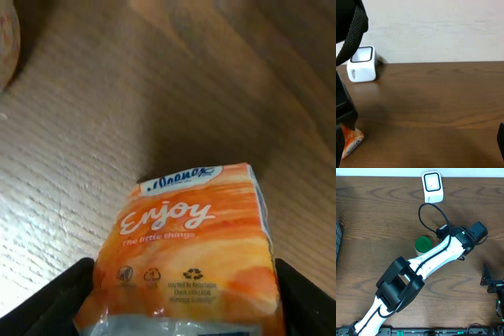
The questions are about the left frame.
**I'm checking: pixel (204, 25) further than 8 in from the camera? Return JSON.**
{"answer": false}

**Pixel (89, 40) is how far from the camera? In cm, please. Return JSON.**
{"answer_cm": 12.9}

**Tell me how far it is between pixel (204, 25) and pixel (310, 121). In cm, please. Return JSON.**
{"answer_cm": 6.9}

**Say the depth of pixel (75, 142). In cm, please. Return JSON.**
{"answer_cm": 13.6}

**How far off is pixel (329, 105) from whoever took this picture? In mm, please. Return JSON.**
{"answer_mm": 147}

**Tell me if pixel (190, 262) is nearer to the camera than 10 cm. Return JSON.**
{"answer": true}

